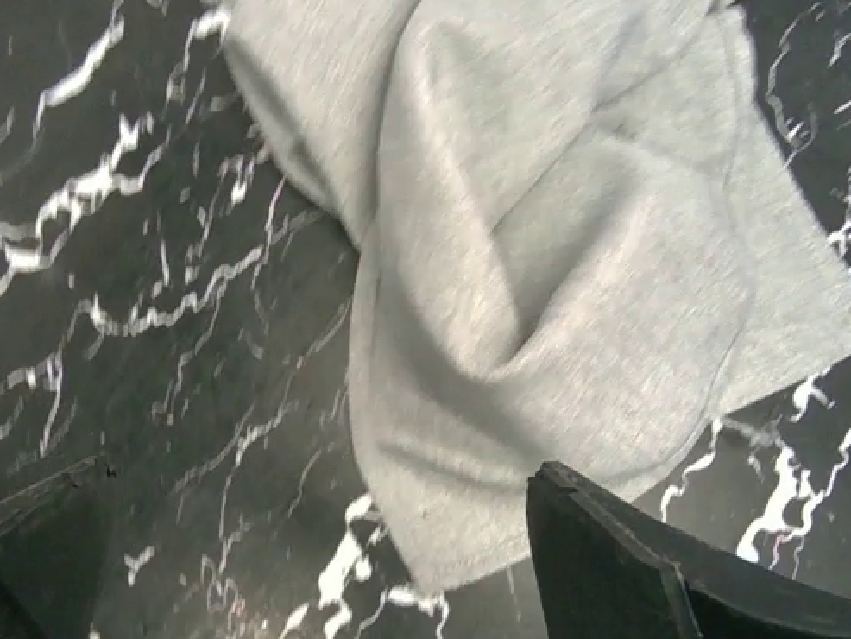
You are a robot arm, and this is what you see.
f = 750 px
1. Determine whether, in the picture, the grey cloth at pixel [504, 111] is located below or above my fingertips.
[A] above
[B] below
[A] above
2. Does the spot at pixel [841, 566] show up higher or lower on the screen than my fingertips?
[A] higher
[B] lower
[B] lower
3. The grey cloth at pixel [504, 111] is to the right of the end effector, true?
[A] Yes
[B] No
[A] Yes
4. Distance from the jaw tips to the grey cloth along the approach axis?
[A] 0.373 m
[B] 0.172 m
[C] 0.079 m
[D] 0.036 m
[B] 0.172 m
